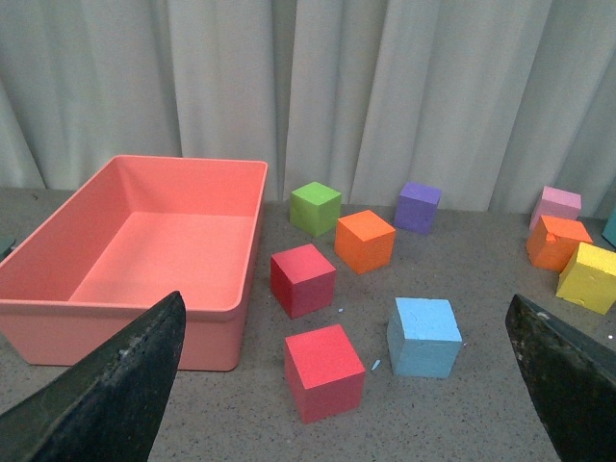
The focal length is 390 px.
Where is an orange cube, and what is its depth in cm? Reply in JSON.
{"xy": [554, 240], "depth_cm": 57.4}
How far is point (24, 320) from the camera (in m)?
0.359
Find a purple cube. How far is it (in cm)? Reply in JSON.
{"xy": [418, 201], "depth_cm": 63.7}
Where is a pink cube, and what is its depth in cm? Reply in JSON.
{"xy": [302, 276], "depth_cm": 45.8}
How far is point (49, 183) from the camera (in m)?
0.744
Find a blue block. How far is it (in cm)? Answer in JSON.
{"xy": [424, 339], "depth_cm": 38.4}
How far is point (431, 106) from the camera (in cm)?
64.4
